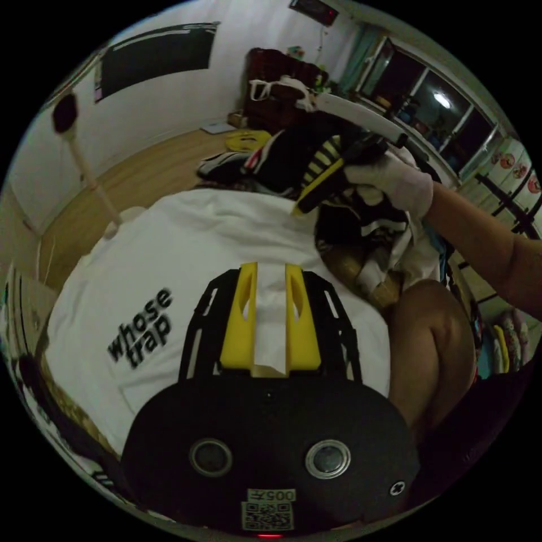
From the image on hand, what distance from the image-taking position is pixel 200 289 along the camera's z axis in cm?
27.0

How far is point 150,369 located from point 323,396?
304 millimetres

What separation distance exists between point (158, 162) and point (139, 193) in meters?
0.441

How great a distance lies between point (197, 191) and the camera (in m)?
0.339

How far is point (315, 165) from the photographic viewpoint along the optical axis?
1.012 ft

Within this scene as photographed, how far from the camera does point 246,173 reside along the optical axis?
0.347 metres

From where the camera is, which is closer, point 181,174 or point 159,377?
point 159,377

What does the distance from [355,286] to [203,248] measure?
37.0cm

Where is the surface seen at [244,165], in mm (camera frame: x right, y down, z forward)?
(-70, -274, 336)

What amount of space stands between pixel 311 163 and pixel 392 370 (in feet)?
1.693

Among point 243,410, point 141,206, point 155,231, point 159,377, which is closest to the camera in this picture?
point 243,410

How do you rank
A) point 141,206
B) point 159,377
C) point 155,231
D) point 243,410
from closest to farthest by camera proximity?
point 243,410
point 159,377
point 155,231
point 141,206

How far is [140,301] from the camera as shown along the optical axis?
23.7 centimetres

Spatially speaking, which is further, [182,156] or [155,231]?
[182,156]

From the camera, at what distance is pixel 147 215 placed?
29.0 cm

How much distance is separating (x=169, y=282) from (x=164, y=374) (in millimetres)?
170

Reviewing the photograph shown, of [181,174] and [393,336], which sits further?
[181,174]

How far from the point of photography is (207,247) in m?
0.302

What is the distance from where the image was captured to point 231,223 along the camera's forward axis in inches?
12.43

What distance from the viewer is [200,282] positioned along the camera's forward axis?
0.907ft

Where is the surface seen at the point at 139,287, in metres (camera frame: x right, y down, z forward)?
(-0.259, 0.021, 0.245)

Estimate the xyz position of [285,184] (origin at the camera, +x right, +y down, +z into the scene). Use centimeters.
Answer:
(3.3, -23.5, 36.7)

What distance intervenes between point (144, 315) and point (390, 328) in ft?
1.779
